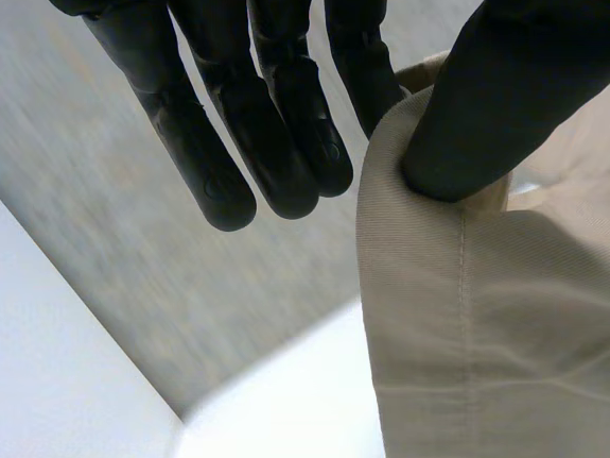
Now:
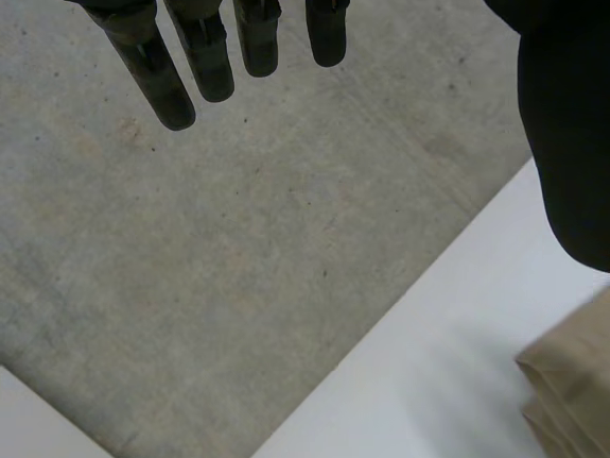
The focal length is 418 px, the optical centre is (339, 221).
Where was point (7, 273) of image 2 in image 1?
[99, 243]
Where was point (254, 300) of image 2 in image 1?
[275, 297]
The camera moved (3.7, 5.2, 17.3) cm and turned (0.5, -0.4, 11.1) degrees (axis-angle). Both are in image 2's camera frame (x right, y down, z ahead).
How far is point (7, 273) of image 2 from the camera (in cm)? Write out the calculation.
Match in image 1: (99, 243)
Lens distortion: small
With the camera's turn undone = (99, 243) rotated by (-0.5, 0.4, -11.1) degrees = (112, 292)
Parallax in x = 112 − 7 = 105 px
Pixels from centre = 112 − 339 = -227 px
Depth = (focal length × move right − pixels from centre × move ahead) / parallax = (418 × 3.7 − (-227) × 17.3) / 105 = (1546.6 − (-3927.1)) / 105 = 5473.7 / 105 = 52.1 cm
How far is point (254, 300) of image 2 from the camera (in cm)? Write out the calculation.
Match in image 1: (275, 297)
Lens distortion: small
With the camera's turn undone = (275, 297) rotated by (-0.5, 0.4, -11.1) degrees = (294, 311)
Parallax in x = 294 − 254 = 40 px
Pixels from centre = 294 − 339 = -45 px
Depth = (focal length × move right − pixels from centre × move ahead) / parallax = (418 × 3.7 − (-45) × 17.3) / 40 = (1546.6 − (-778.5)) / 40 = 2325.1 / 40 = 58.1 cm
